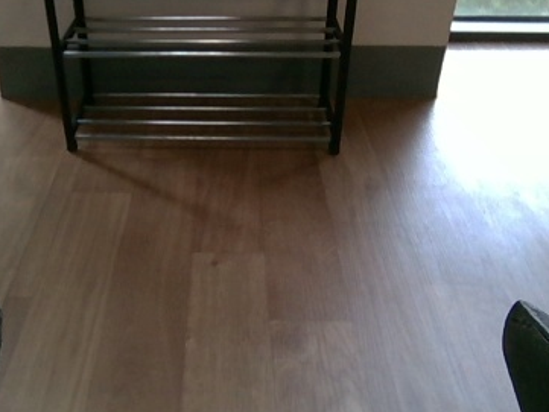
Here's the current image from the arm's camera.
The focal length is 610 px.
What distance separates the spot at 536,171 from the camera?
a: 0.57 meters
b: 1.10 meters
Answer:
b
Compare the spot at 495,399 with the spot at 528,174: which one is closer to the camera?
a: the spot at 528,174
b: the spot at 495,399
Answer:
b
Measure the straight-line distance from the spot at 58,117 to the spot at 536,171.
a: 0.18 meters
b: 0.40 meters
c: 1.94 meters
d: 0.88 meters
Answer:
d
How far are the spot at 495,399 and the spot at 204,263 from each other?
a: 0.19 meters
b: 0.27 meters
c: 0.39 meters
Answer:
c
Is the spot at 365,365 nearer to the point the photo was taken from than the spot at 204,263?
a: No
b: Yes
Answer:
b
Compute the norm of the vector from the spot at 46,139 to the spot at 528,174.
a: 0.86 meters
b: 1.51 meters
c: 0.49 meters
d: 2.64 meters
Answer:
a
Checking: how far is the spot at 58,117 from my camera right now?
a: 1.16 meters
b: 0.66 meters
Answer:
a
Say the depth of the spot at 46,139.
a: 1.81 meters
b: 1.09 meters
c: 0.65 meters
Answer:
b
